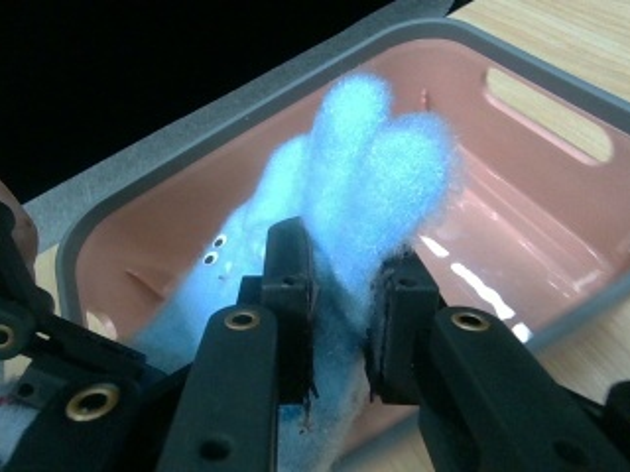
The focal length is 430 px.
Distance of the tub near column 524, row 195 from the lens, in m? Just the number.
0.270
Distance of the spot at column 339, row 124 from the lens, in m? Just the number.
0.098
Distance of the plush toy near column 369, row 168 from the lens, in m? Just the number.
0.091
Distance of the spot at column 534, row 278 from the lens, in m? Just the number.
0.242
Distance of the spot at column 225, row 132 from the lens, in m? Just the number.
0.253
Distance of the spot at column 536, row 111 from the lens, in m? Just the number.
0.241
